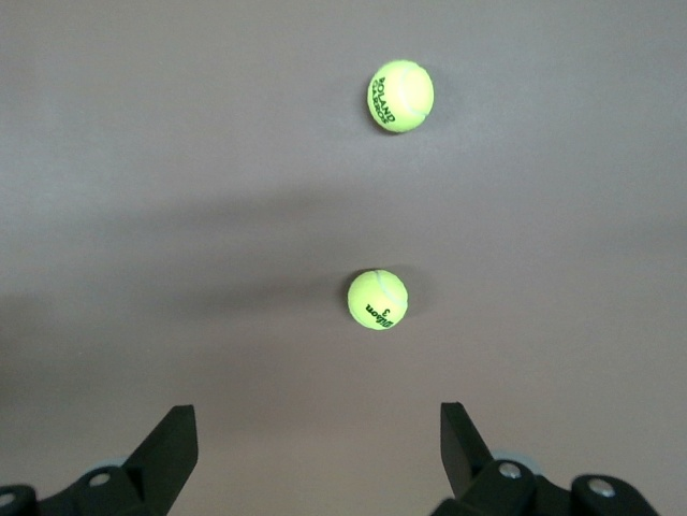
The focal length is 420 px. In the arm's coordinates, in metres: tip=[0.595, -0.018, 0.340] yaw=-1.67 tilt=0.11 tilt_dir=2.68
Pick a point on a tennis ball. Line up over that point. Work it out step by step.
Tennis ball: at (399, 91)
Where the gripper would land: (345, 247)
Error right in the picture ≈ 0.057 m
Error up in the picture ≈ 0.163 m
Picture right, in the arm's axes = (cos(yaw), sin(yaw)) = (cos(-1.67), sin(-1.67)) = (-0.099, -0.995)
Picture up, in the arm's axes = (-sin(yaw), cos(yaw)) = (0.995, -0.099)
Move = error right × picture right + error up × picture up = 0.057 × (-0.099, -0.995) + 0.163 × (0.995, -0.099) = (0.157, -0.073) m
Goal = tip + move = (0.595, -0.018) + (0.157, -0.073) = (0.752, -0.091) m
Length of the move = √(0.157² + (-0.073)²) = 0.173 m
Lined up to begin with (within 0.02 m)? 0.173 ≥ 0.02, so no
